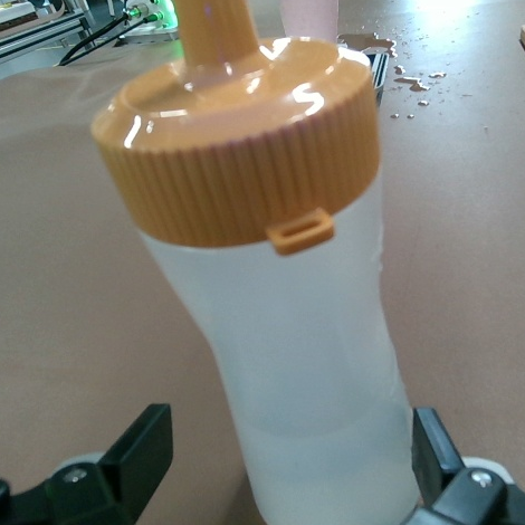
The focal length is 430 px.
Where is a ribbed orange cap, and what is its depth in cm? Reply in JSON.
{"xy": [242, 141], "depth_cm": 6.0}
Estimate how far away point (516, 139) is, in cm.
38.0
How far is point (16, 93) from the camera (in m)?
0.733
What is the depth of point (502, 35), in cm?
63.4
